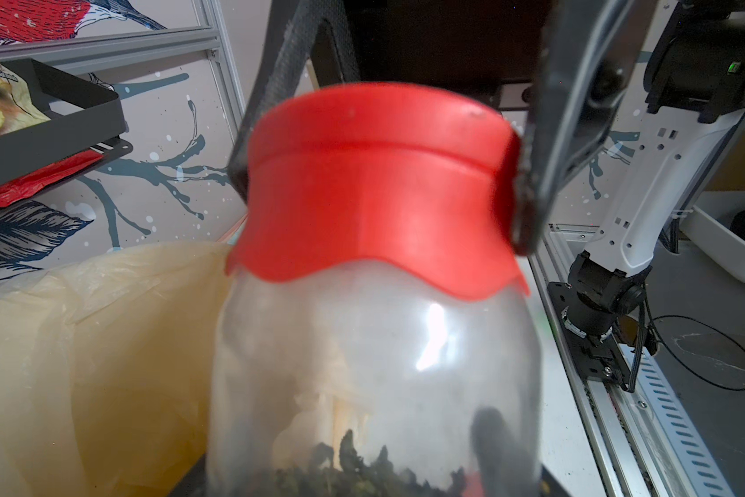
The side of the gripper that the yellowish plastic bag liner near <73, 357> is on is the left.
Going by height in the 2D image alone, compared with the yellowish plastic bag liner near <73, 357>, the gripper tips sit lower.
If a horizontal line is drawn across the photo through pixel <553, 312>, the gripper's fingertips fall below it.
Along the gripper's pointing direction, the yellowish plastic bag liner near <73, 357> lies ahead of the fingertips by 11.4 cm.
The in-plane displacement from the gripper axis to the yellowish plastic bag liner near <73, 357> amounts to 22.1 cm to the left and 8.0 cm down.
